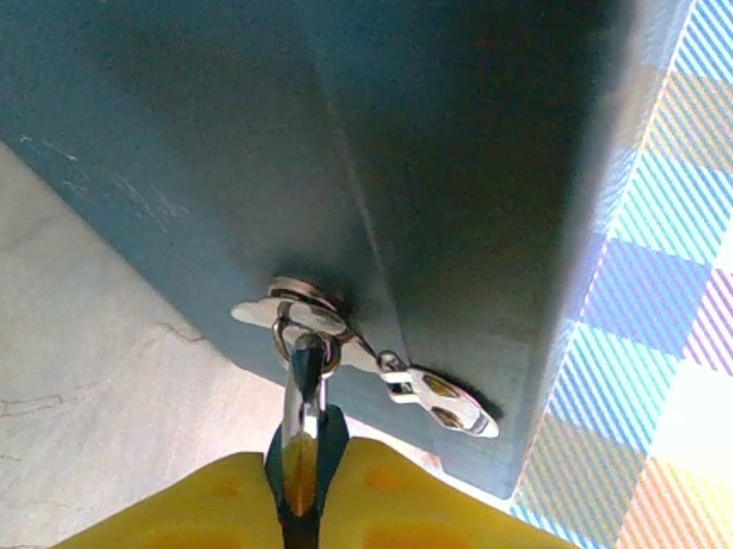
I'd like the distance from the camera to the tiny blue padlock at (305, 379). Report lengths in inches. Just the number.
3.7

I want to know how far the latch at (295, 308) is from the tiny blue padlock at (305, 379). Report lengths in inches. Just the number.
0.5

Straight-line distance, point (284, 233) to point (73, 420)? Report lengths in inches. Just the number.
2.8

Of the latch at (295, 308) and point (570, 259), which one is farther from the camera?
latch at (295, 308)

